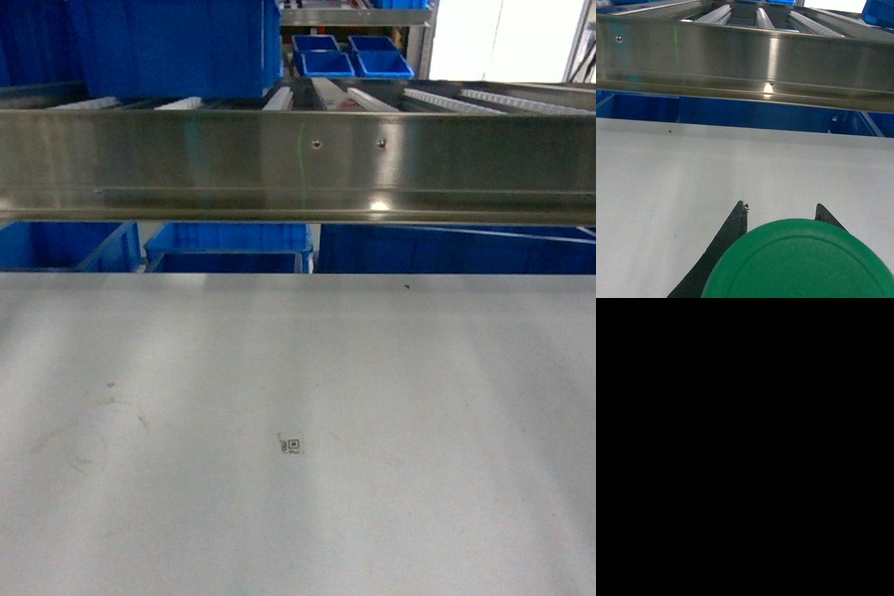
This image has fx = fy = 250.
distance camera the surface at column 823, row 210 -> 4.1 inches
In this picture, how far from the camera is the surface at column 644, row 254? -> 10.8 inches
Need the camera-distance difference: the surface at column 637, row 165 minus the green button near column 798, row 261. -> 12.1 inches
How far apart are the surface at column 809, row 70 and the green button near column 798, row 261 in real space, point to point? -> 12.8 inches
Given the surface at column 765, row 238 and the surface at column 724, row 157, return the one farther from the camera. -> the surface at column 724, row 157
In this image, is the surface at column 726, row 182 over 6 inches away from the camera? (yes/no) -> yes
